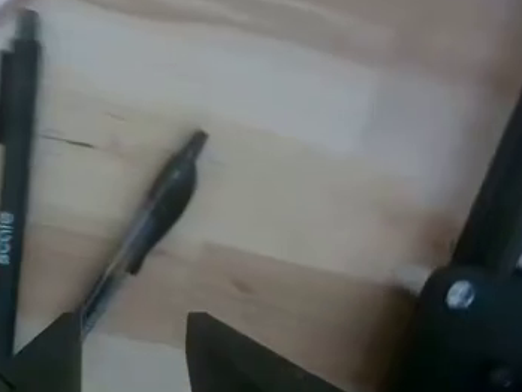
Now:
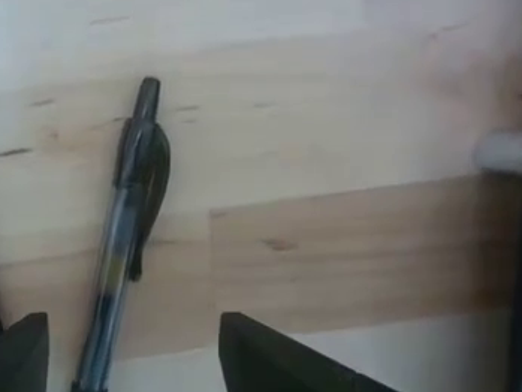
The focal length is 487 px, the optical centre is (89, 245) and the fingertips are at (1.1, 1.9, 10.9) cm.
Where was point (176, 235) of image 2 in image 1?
[174, 252]
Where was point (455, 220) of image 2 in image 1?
[363, 313]
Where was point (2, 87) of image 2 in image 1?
[93, 93]
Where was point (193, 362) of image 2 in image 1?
[158, 354]
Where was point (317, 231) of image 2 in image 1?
[272, 286]
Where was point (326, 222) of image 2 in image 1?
[280, 282]
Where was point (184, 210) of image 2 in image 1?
[188, 234]
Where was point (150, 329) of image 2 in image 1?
[131, 316]
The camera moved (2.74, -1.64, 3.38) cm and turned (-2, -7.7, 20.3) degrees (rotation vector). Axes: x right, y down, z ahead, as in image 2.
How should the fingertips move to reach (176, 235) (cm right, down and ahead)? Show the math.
Same point in image 1: (174, 252)
Lens distortion: small
With the camera's turn undone = (174, 252) rotated by (2, 7.7, -20.3) degrees = (236, 193)
Parallax in x = 236 - 176 = 60 px
Pixels from centre = 236 - 89 = 147 px
Depth = (focal length × move right - pixels from centre × move ahead) / parallax = (487 × 2.74 - 147 × 3.38) / 60 = (1334.38 - 496.86) / 60 = 837.52 / 60 = 14.0 cm
Right of the camera = (x - centre x) × depth / focal length = (176 - 89) × 14.0 / 487 = 2.5 cm
Down from the camera = (y - centre y) × depth / focal length = (235 - 245) × 14.0 / 487 = -0.3 cm
From the fingertips = (right, down, depth) - fingertips = (2.5, -0.3, 14.0) - (1.1, 1.9, 10.9) = (1.4, -2.2, 3.1) cm
Between the fingers? no
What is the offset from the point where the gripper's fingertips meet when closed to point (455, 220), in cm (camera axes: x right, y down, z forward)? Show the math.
Same point in image 1: (363, 313)
Lens distortion: small
With the camera's turn undone = (363, 313) rotated by (2, 7.7, -20.3) degrees = (460, 181)
Parallax in y = 181 - 220 = -39 px
Pixels from centre = 181 - 245 = -64 px
Depth = (focal length × move down - pixels from centre × move ahead) / parallax = (487 × (-1.64) - (-64) × 3.38) / (-39) = (-798.68 - (-216.32)) / (-39) = -582.36 / (-39) = 14.9 cm
Right of the camera ≈ 11.4 cm
Down from the camera ≈ -0.8 cm
From the fingertips = (right, down, depth) - fingertips = (11.4, -0.8, 14.9) - (1.1, 1.9, 10.9) = (10.3, -2.7, 4.0) cm
Between the fingers? no
